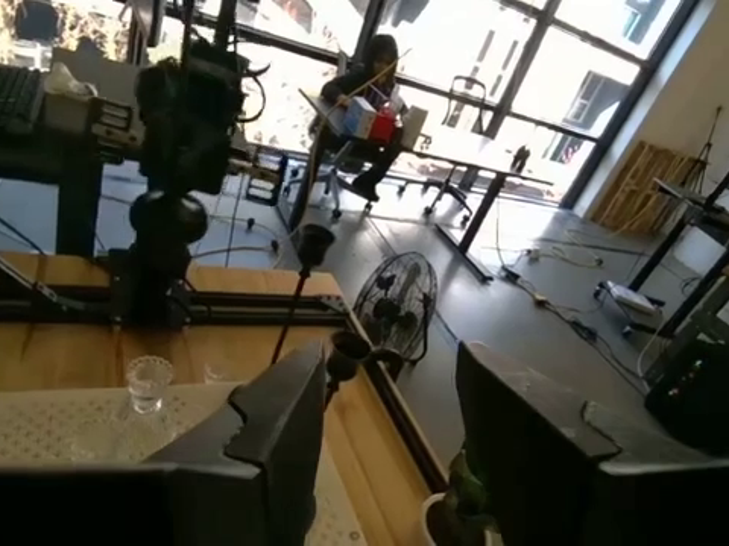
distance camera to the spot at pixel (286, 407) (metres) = 0.071
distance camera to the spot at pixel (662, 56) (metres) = 4.842
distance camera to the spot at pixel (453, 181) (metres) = 4.941
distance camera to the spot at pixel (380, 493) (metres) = 0.699
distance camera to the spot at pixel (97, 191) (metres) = 1.095
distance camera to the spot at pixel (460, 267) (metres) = 3.651
